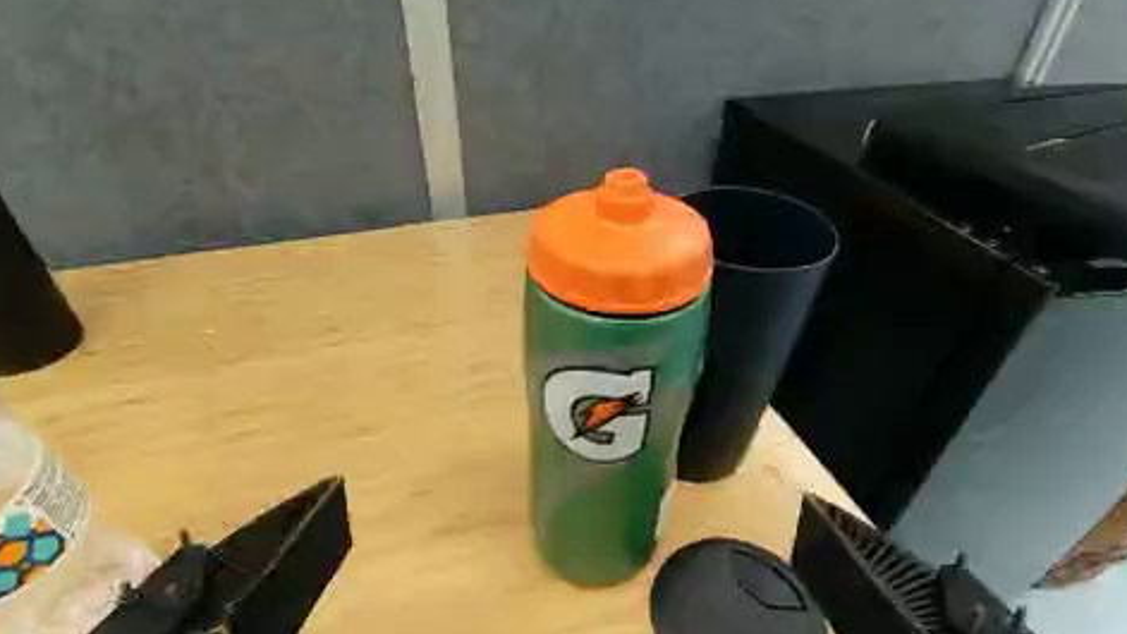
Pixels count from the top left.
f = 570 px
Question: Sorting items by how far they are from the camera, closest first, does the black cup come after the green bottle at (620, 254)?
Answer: Yes.

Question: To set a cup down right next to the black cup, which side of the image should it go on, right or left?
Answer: Right.

